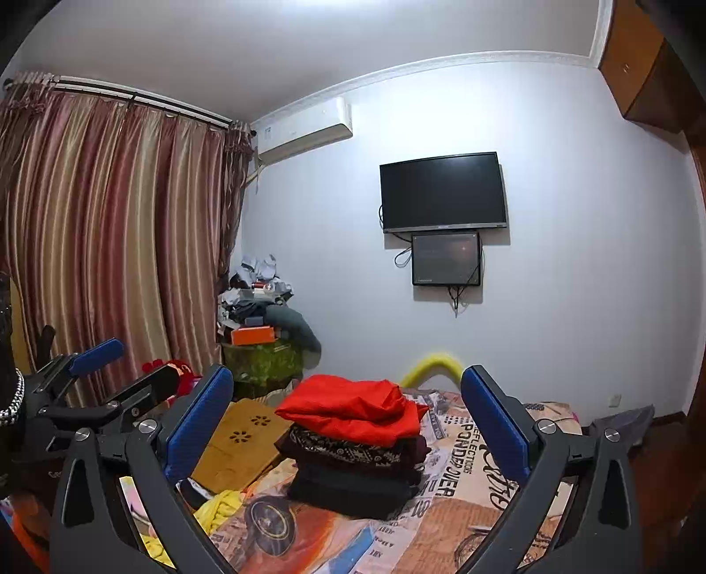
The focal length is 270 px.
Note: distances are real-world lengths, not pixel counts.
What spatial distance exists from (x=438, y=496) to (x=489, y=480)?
0.475 ft

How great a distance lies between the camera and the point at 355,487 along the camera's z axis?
43.8 centimetres

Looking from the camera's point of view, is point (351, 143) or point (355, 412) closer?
point (355, 412)

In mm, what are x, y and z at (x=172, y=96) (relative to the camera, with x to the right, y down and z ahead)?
(-1327, -1504, 1364)

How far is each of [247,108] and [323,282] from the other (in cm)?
162.6

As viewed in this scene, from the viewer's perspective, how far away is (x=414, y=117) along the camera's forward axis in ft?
4.708

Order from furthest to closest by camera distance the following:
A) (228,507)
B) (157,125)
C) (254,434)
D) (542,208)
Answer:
1. (157,125)
2. (542,208)
3. (254,434)
4. (228,507)

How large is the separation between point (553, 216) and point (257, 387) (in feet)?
6.699

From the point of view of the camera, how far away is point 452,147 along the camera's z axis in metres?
1.352

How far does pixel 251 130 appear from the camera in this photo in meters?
2.051

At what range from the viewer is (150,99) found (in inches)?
48.01

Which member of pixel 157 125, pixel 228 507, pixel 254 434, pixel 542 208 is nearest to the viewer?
pixel 228 507

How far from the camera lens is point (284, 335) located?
1752mm

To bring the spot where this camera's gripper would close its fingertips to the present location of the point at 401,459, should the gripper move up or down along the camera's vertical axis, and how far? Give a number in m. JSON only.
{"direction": "down", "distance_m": 0.282}

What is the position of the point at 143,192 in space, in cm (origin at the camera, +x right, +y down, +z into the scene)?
(-131.8, -65.0, 132.7)

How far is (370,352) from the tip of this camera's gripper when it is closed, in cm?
164.6

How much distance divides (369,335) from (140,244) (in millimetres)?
1597

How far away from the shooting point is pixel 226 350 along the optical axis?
1.706m

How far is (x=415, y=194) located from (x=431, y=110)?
2.002ft

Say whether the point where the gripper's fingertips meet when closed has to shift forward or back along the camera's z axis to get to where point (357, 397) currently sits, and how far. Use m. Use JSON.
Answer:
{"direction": "forward", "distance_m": 0.314}

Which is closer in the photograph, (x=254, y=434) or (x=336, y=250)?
(x=254, y=434)

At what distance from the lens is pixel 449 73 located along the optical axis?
1.267 m

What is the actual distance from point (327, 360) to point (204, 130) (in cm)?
209.2

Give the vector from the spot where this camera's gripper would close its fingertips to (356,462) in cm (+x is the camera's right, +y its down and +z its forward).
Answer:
(2.0, 27.0, 29.2)

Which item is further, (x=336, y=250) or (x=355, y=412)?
(x=336, y=250)

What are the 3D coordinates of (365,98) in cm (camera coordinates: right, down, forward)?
(14.2, -137.3, 158.0)

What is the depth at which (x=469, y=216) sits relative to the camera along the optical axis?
1.302 m
